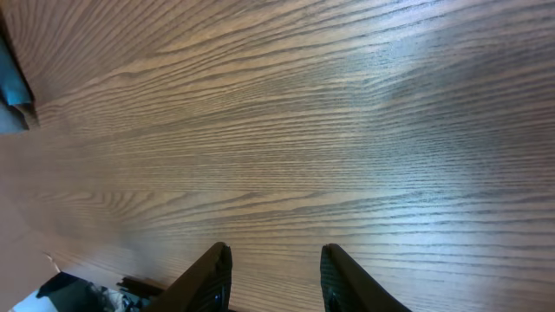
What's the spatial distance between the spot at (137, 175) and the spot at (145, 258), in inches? 7.4
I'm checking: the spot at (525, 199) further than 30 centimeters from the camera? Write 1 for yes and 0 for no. 0
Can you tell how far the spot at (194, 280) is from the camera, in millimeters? 66
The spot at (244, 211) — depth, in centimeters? 31.7
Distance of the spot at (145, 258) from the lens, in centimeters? 49.8
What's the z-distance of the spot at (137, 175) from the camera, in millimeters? 398
